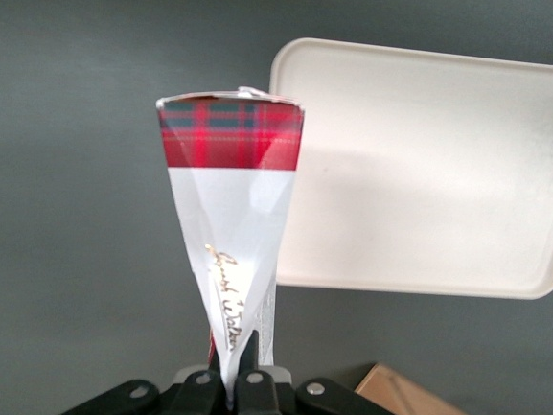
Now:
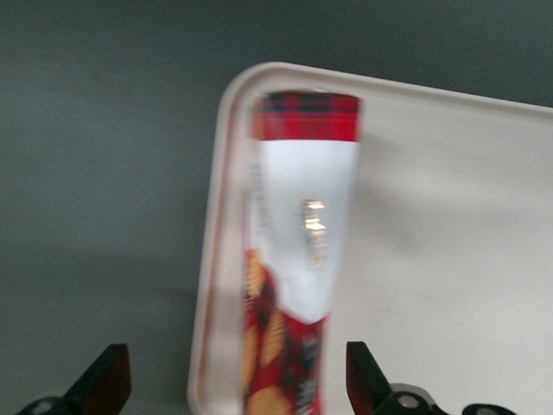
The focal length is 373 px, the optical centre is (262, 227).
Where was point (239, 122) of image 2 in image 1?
[279, 77]
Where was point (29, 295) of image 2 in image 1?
[146, 200]
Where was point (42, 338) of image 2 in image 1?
[155, 229]
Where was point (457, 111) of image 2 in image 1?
[419, 62]
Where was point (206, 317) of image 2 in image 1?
hidden
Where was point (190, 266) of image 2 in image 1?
hidden
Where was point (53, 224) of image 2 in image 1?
[162, 151]
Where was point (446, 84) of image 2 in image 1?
[410, 45]
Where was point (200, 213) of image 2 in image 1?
hidden
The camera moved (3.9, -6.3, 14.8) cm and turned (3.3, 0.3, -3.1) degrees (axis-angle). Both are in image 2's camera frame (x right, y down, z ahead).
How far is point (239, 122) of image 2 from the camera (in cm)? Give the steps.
Match in image 1: (279, 77)
Lens distortion: small
Corrected for the turn = (279, 77) rotated by (-3.3, -0.3, 3.1) degrees = (284, 102)
Shift in x = 284 - 239 = 45 px
Pixels from centre = 284 - 262 = 22 px
Depth = (focal length * move right - pixels from centre * move ahead) / shift = (373 * 3.9 - 22 * 14.8) / 45 = (1454.7 - 325.6) / 45 = 1129.1 / 45 = 25.1 cm
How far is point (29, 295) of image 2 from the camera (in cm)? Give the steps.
Match in image 1: (146, 200)
Lens distortion: small
Corrected for the turn = (146, 200) rotated by (-3.3, -0.3, 3.1) degrees = (145, 215)
Shift in x = 145 - 29 = 116 px
Pixels from centre = 145 - 262 = -117 px
Depth = (focal length * move right - pixels from centre * move ahead) / shift = (373 * 3.9 - (-117) * 14.8) / 116 = (1454.7 - (-1731.6)) / 116 = 3186.3 / 116 = 27.5 cm
